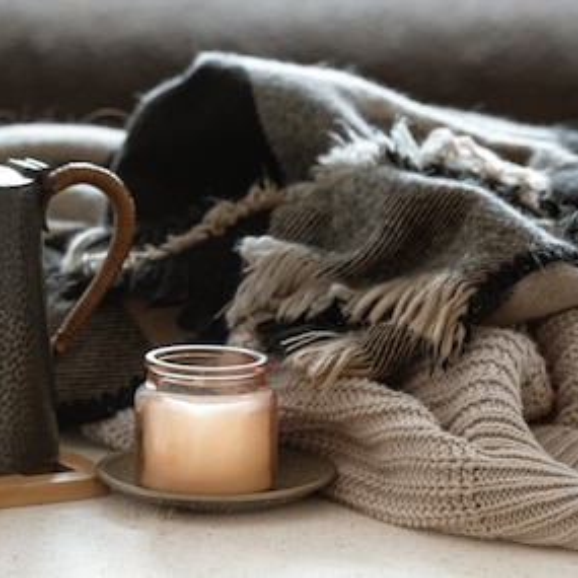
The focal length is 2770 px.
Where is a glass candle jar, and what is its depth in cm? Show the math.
Pixel: (205, 420)
Edge pixels: (195, 345), (215, 493)
Span in the image = sqrt((215 - 195)^2 + (493 - 345)^2) = 149 px
Real span: about 8.0 cm
Distance from the camera = focal length * real span / span in the image = 2770 * 8.0 / 149 = 148.7 cm
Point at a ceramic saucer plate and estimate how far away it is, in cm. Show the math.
Pixel: (280, 491)
Edge pixels: (106, 483), (333, 477)
Span in the image = sqrt((333 - 106)^2 + (483 - 477)^2) = 227 px
Real span: about 12.4 cm
Distance from the camera = focal length * real span / span in the image = 2770 * 12.4 / 227 = 151.3 cm
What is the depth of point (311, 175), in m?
1.633
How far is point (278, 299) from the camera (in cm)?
156.2
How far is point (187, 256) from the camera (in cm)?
162.7
